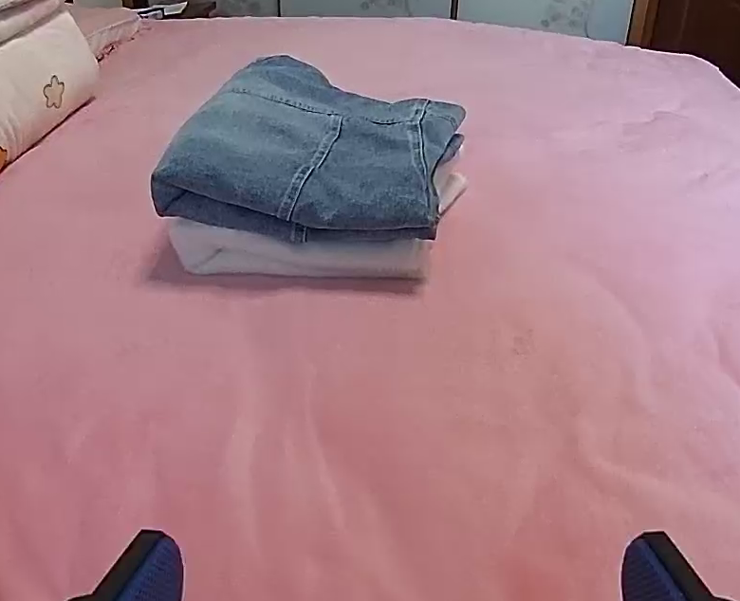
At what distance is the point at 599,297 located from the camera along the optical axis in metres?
0.541

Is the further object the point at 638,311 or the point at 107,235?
the point at 107,235

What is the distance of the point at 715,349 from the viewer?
48.4 centimetres

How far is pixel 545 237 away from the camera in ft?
2.046

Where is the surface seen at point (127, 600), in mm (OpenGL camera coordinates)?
(-42, -49, -83)

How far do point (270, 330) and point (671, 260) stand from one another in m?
0.439

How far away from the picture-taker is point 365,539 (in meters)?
0.342

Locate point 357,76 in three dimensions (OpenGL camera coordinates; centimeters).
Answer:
(-2.8, 43.9, -108.2)

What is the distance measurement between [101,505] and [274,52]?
45.08 inches

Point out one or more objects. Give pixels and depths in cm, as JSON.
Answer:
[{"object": "folded white cloth garment", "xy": [295, 254], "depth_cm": 54.6}, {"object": "pink plush bed cover", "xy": [447, 448], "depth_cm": 40.3}]

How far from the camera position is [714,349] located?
1.587 feet

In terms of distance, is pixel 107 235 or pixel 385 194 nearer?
pixel 385 194

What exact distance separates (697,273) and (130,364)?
58.6 centimetres

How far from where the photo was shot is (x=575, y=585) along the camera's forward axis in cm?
31.3

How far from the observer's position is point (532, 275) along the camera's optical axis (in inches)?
22.31

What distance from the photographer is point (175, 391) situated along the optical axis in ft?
1.472

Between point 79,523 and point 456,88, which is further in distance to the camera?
point 456,88

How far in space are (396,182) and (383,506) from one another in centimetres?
29.4
